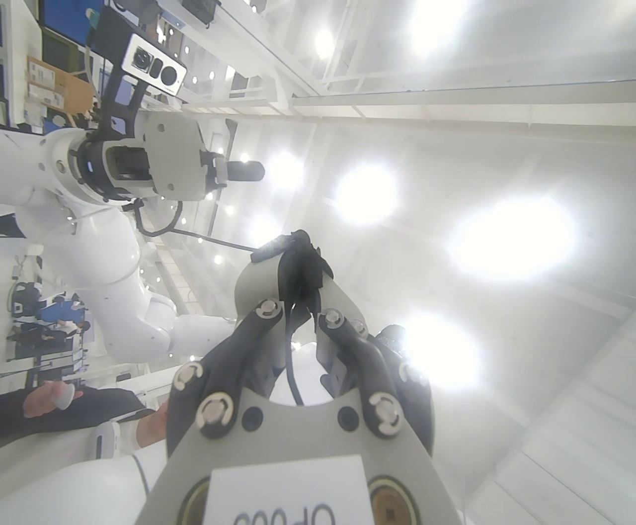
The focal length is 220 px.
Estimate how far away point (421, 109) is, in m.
3.819
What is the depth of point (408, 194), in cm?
423.6
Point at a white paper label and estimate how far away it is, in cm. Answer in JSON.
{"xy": [328, 491], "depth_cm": 4.8}
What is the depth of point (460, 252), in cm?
388.5
